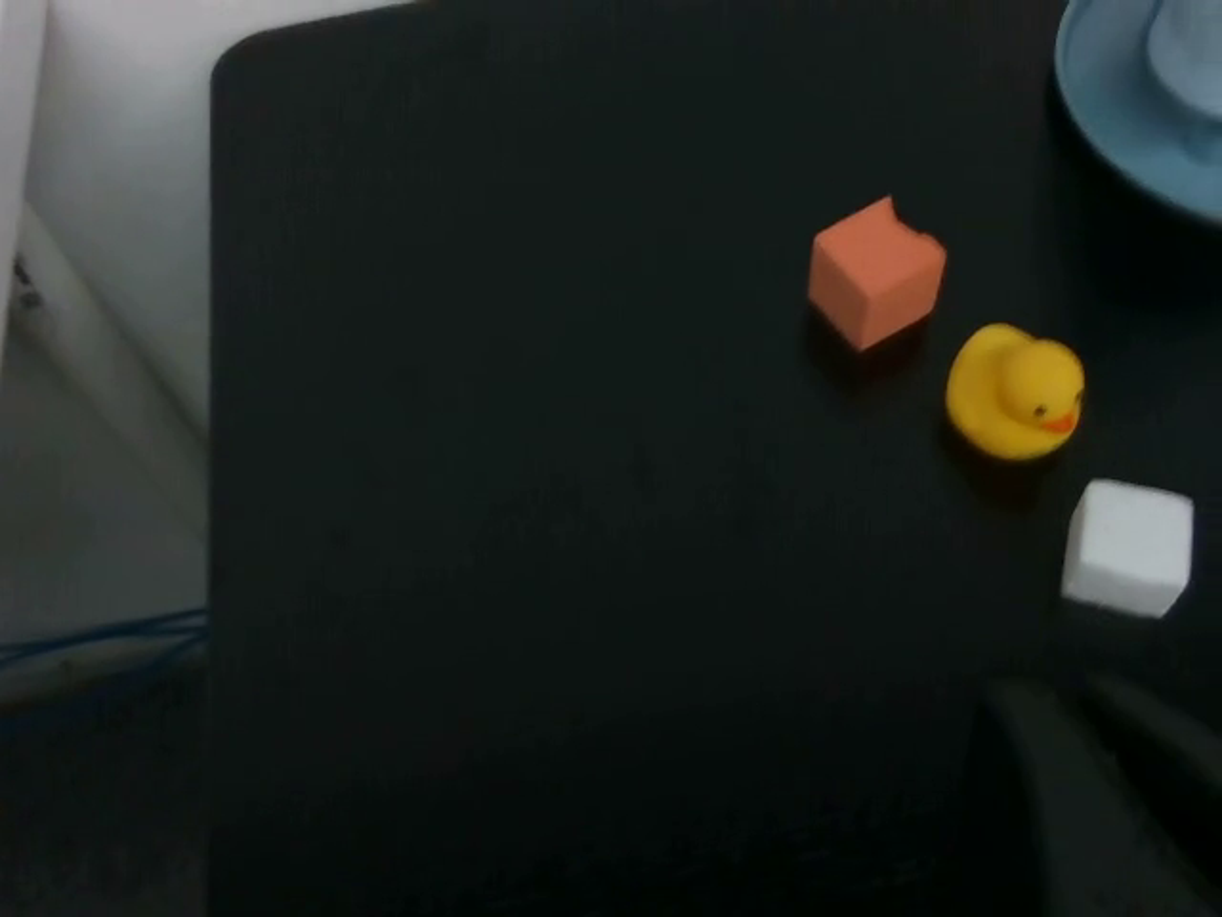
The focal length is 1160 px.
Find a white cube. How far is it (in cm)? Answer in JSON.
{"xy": [1127, 547], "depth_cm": 40.1}
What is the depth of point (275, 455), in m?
0.484
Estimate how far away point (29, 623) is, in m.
1.151
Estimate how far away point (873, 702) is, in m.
0.406
